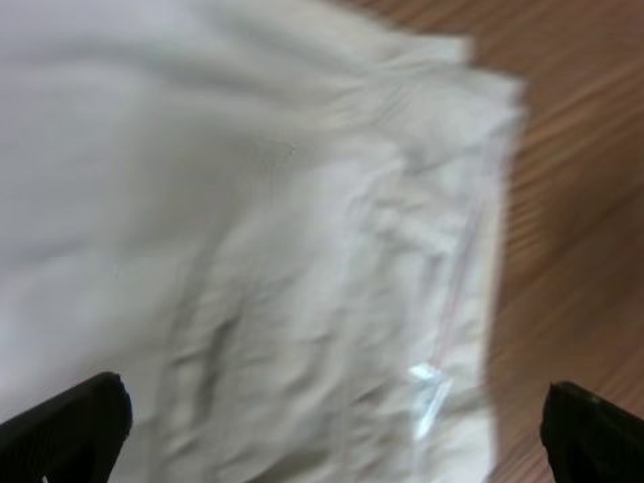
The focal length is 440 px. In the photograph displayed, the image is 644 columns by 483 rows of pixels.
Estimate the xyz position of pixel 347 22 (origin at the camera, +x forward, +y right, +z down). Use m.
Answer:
(0.229, 0.013, -0.115)

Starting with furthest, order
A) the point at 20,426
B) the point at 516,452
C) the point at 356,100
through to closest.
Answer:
1. the point at 516,452
2. the point at 356,100
3. the point at 20,426

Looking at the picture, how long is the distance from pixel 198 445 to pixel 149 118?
0.163 meters

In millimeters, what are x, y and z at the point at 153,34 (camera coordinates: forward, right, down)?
(210, -80, -98)

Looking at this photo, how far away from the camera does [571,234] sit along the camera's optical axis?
26.5 centimetres

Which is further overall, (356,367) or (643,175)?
(643,175)

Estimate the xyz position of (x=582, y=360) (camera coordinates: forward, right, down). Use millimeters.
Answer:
(271, 165, 75)

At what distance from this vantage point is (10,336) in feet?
0.664

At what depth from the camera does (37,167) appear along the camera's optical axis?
202mm

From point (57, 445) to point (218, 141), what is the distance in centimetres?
16.7

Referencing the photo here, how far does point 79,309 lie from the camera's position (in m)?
0.208

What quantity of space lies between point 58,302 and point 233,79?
0.440 feet

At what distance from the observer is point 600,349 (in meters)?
0.274

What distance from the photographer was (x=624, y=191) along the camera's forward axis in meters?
0.273

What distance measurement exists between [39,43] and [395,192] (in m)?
0.182

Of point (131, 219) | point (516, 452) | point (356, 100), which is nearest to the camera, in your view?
point (131, 219)

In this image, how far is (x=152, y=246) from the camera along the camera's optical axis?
21.4cm

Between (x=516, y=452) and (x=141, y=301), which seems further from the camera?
(x=516, y=452)

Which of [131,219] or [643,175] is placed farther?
[643,175]

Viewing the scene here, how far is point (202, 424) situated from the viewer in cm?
22.2

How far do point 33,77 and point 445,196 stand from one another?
0.210 m

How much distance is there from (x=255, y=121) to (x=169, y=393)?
14.1 cm

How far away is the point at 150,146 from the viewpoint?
212 millimetres
